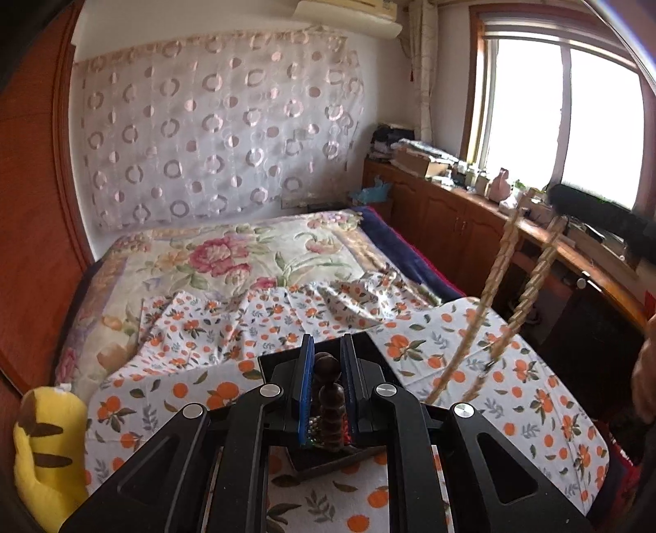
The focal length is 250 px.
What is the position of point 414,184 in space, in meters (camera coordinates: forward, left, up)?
(1.632, -0.615, 0.671)

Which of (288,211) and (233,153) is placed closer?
(233,153)

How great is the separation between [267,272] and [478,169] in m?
1.63

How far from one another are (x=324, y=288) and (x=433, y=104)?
1.92 meters

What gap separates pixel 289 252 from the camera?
1.05 meters

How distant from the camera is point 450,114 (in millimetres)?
1527

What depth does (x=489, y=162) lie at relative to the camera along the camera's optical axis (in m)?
1.50

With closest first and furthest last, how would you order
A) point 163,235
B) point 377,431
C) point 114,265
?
point 377,431 < point 114,265 < point 163,235

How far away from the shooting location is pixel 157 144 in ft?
4.31

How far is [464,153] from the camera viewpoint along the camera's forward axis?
1.56 metres

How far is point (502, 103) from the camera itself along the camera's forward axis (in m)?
1.19

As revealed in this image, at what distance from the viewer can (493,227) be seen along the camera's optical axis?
113.9 centimetres

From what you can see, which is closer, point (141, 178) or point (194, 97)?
point (194, 97)

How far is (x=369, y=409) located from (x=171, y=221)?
2099mm

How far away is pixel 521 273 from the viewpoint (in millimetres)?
1203

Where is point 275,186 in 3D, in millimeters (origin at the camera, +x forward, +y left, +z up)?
(1920, 421, 749)

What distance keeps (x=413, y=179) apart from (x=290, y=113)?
1.05 m

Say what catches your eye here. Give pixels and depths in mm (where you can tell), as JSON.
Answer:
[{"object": "dark wooden bead bracelet", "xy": [328, 402]}, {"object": "orange-print cloth", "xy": [472, 368], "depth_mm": 305}]
